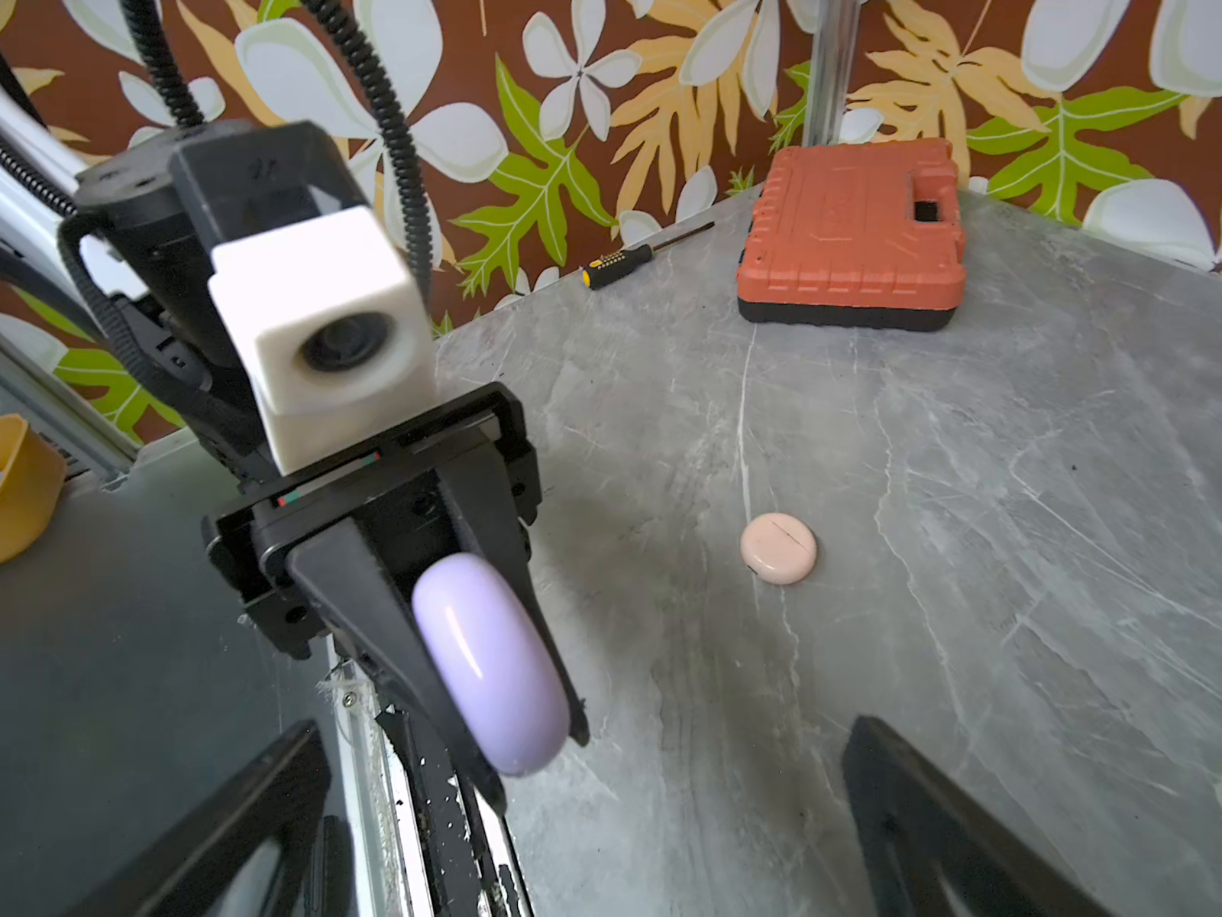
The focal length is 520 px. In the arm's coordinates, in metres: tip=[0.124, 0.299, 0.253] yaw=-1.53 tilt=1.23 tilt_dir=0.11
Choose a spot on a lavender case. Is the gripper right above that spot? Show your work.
Lavender case: at (489, 659)
Where the gripper would land: (674, 900)
Offset right in the picture: about -0.020 m
Offset up in the picture: about 0.018 m
Picture right, in the arm's axes = (cos(yaw), sin(yaw)) = (cos(-1.53), sin(-1.53)) = (0.041, -0.999)
Picture up, in the arm's axes = (-sin(yaw), cos(yaw)) = (0.999, 0.041)
Move = offset right * picture right + offset up * picture up = -0.020 * (0.041, -0.999) + 0.018 * (0.999, 0.041) = (0.017, 0.021) m
New position = tip + move = (0.124, 0.299) + (0.017, 0.021) = (0.141, 0.320) m
Length of the move = sqrt(0.017^2 + 0.021^2) = 0.027 m
Lined up (within 0.02 m)? 0.027 >= 0.02, so no
